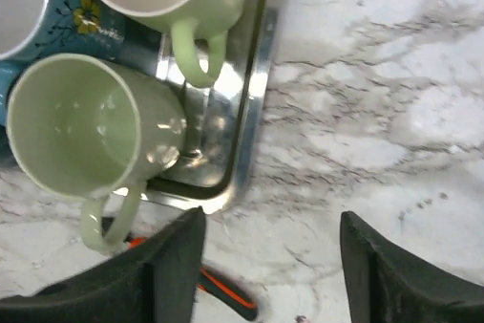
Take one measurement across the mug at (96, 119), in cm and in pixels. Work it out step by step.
Actual span ~ 9.0 cm
Opposite edges: (51, 191), (129, 69)
Apparent span = sqrt((129 - 51)**2 + (191 - 69)**2) = 145 px
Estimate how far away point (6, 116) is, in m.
0.229
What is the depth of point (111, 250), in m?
0.271
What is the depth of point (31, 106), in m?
0.234
